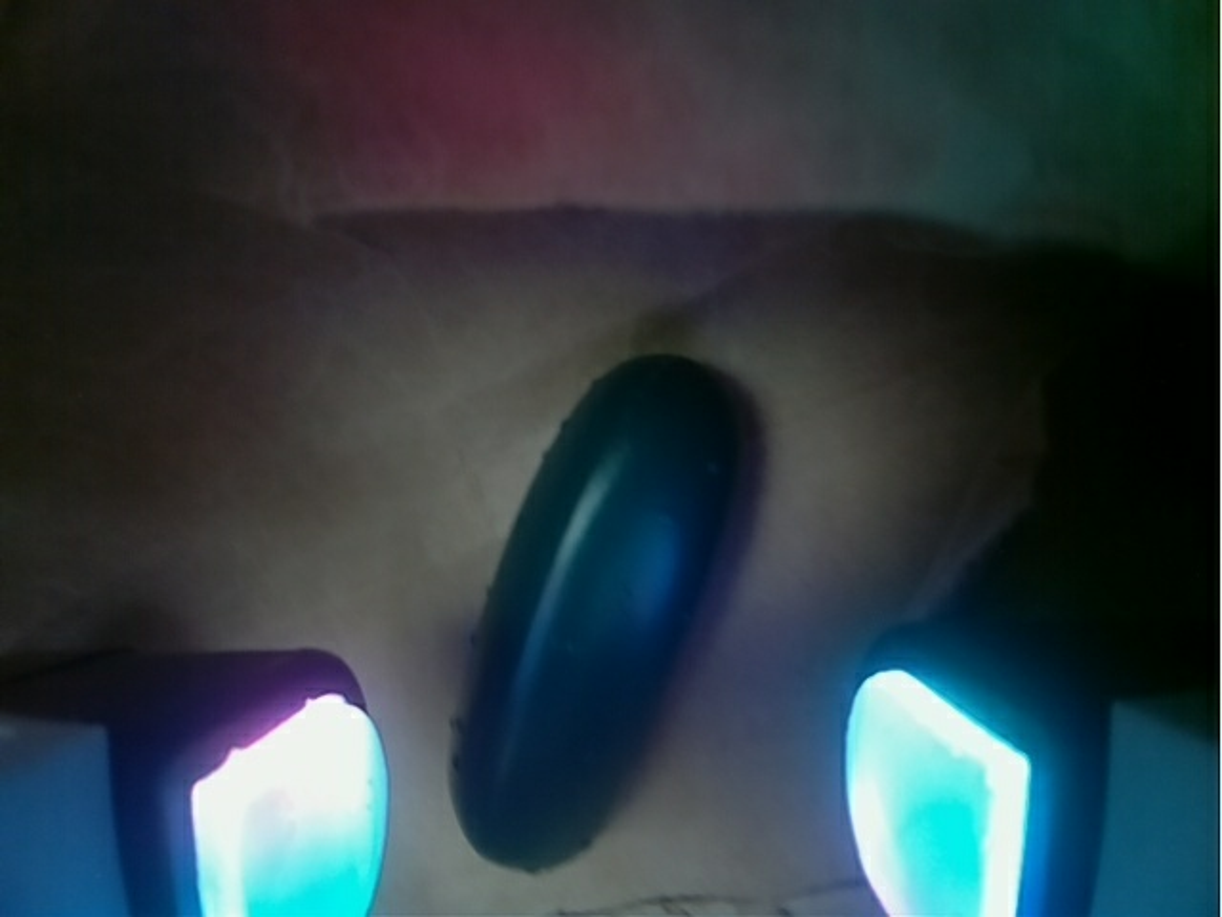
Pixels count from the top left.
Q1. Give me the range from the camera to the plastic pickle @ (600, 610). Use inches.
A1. It's roughly 2.6 in from the lens.

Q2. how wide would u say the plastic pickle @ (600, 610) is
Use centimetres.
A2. 2.3 cm

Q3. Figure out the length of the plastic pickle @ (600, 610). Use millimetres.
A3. I make the plastic pickle @ (600, 610) about 65 mm.

